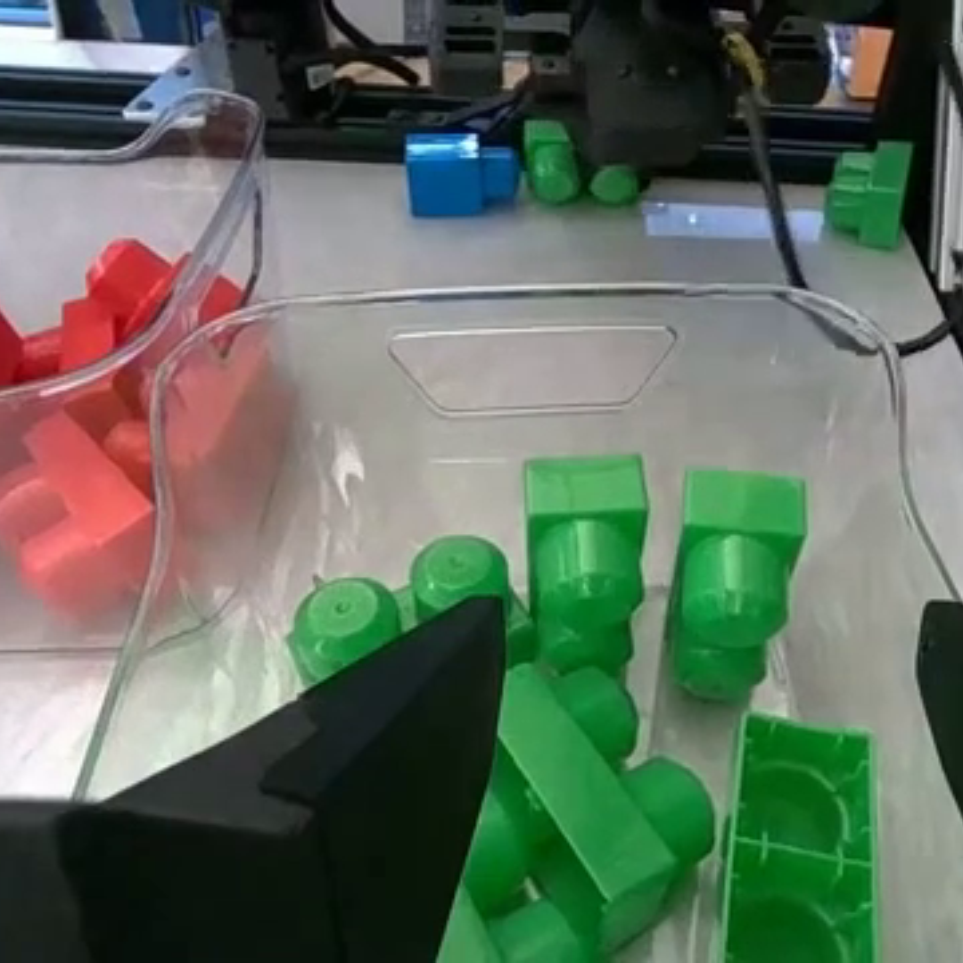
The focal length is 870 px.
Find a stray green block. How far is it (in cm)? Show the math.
Position in the image: (870, 177)
Endpoints: (860, 242), (872, 150)
Size in pixels = sqrt((872 - 860)**2 + (242 - 150)**2) = 93 px
Physical size ~ 4.9 cm
Depth = focal length * physical size / size in pixels = 870 * 4.9 / 93 = 45.8 cm
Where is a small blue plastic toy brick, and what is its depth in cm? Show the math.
Position in the image: (466, 175)
Endpoints: (407, 175), (517, 175)
Size in pixels = 517 - 407 = 110 px
Physical size ~ 5.7 cm
Depth = focal length * physical size / size in pixels = 870 * 5.7 / 110 = 45.1 cm
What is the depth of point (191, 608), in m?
0.271
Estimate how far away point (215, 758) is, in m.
0.066
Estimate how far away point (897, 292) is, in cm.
43.1
